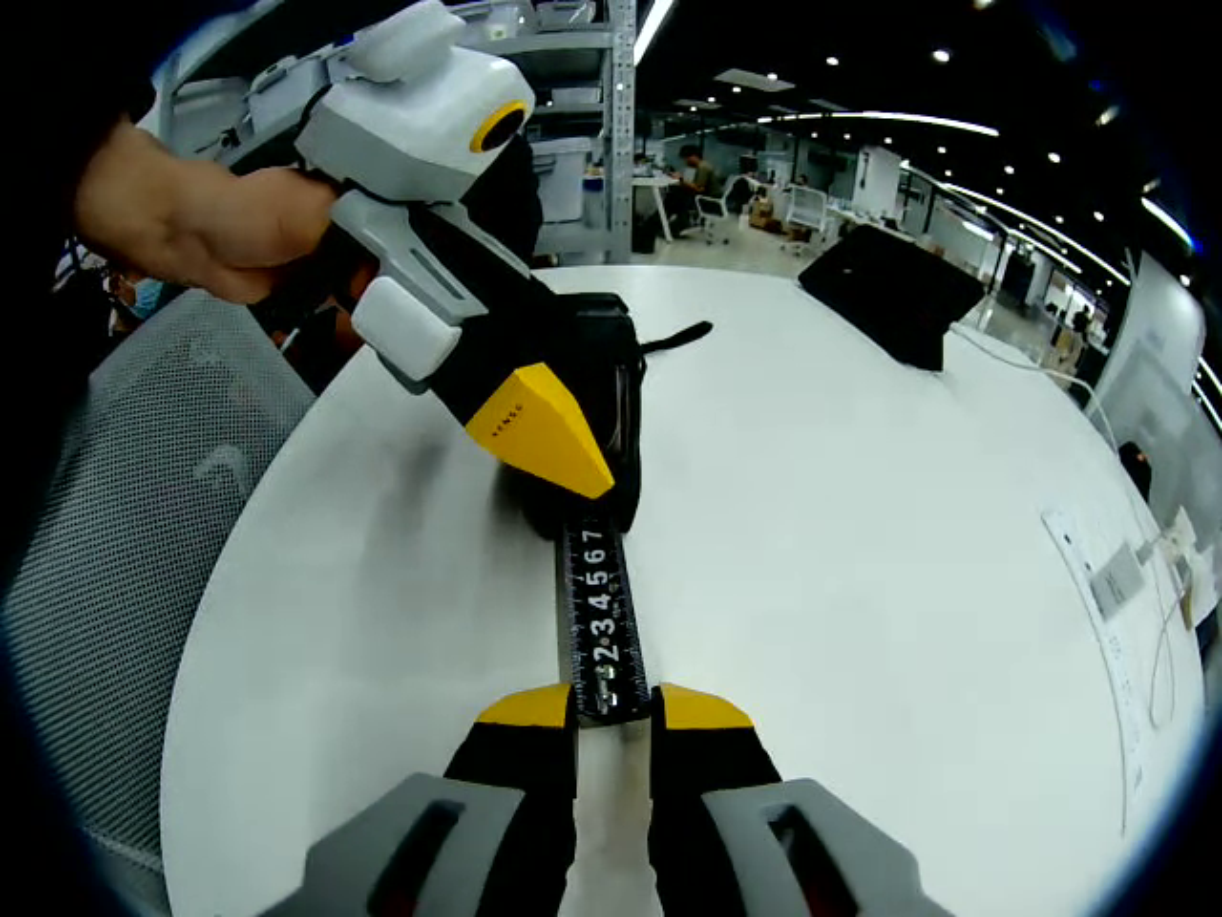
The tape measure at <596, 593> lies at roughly 13.2 centimetres from the camera.
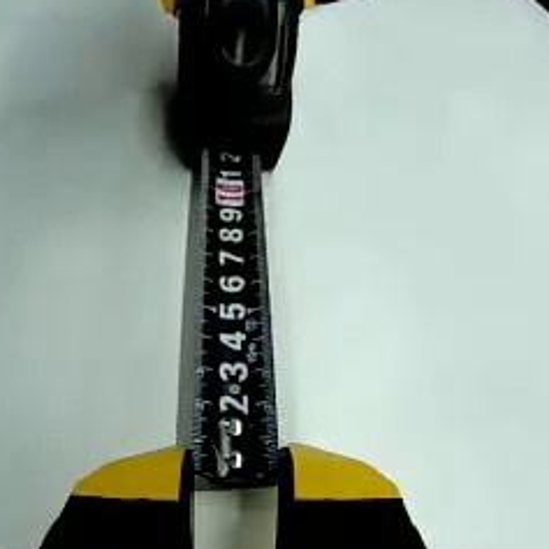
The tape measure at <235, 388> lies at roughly 13.1 centimetres from the camera.
